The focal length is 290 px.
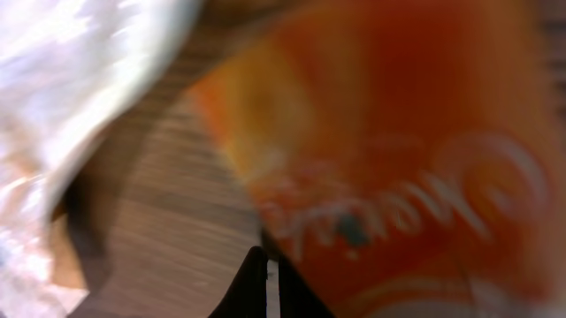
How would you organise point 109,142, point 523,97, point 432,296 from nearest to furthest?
point 523,97
point 432,296
point 109,142

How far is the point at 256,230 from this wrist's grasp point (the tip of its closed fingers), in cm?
1.3

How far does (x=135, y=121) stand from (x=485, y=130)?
0.10m

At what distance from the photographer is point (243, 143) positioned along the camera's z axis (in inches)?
3.41

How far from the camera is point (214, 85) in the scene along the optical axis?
83mm

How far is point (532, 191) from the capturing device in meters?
0.06

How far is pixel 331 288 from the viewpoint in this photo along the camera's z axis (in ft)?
0.31

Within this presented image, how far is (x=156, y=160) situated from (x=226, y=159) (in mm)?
31

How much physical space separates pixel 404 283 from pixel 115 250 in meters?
0.13

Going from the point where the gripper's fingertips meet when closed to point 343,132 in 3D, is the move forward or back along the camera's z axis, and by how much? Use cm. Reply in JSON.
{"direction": "back", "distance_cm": 2.1}

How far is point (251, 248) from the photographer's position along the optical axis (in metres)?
0.09

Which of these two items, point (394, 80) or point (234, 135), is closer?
point (394, 80)

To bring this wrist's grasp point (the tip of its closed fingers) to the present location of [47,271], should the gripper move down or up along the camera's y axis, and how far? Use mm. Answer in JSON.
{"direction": "down", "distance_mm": 19}

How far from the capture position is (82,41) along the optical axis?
0.09 metres

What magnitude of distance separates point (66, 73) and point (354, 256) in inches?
4.44

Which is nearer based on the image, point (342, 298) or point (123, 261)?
point (342, 298)

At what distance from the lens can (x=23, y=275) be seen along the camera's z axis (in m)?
0.14

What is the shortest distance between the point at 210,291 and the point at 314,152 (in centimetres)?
8.4

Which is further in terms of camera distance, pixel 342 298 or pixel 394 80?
pixel 342 298

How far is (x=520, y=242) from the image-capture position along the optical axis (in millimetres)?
68

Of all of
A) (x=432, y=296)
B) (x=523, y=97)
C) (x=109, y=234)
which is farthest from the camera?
(x=109, y=234)

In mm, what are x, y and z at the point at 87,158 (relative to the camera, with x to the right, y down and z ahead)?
(-81, 0, 119)

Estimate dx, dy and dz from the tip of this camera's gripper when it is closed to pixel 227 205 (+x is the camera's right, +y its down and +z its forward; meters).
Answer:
(-0.018, -0.018, 0.004)

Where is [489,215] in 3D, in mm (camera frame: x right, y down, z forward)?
(50, 14, 68)

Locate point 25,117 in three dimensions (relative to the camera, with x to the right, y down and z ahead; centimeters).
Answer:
(-9.6, -1.5, 10.7)

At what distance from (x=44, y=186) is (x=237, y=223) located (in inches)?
3.23

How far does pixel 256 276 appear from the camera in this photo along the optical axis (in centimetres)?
7.2
